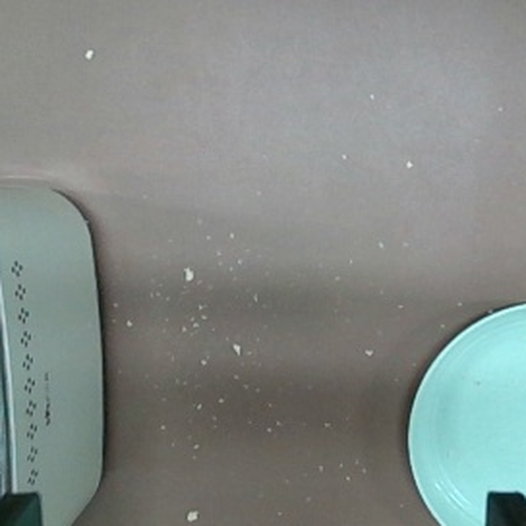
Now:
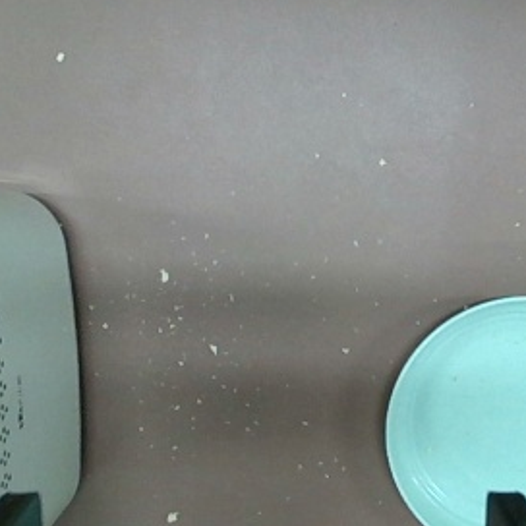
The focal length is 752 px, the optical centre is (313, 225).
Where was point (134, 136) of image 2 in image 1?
[161, 134]
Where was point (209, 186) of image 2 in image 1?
[235, 186]
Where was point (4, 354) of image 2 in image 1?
[33, 351]
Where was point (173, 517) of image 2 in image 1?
[193, 516]
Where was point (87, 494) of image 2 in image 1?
[108, 491]
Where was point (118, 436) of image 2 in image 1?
[140, 434]
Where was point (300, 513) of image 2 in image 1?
[320, 515]
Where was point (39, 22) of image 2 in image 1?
[69, 19]
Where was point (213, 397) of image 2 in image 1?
[235, 397]
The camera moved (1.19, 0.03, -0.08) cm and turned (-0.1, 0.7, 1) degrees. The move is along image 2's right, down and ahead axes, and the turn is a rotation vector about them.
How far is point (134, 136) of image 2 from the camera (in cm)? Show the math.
In image 1: (161, 134)
Lens distortion: small
Without the rotation = (161, 134) rotated by (0.1, -0.7, -1) degrees = (150, 135)
Shift in x = 150 - 134 = 16 px
Pixels from centre = 150 - 313 = -163 px
Depth = (focal length * move right - pixels from centre * move ahead) / shift = (752 * 1.19 - (-163) * (-0.08)) / 16 = (894.88 - 13.04) / 16 = 881.84 / 16 = 55.1 cm
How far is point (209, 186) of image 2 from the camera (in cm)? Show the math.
In image 1: (235, 186)
Lens distortion: small
Without the rotation = (235, 186) rotated by (0.1, -0.7, -1) degrees = (225, 186)
Shift in x = 225 - 209 = 16 px
Pixels from centre = 225 - 313 = -88 px
Depth = (focal length * move right - pixels from centre * move ahead) / shift = (752 * 1.19 - (-88) * (-0.08)) / 16 = (894.88 - 7.04) / 16 = 887.84 / 16 = 55.5 cm
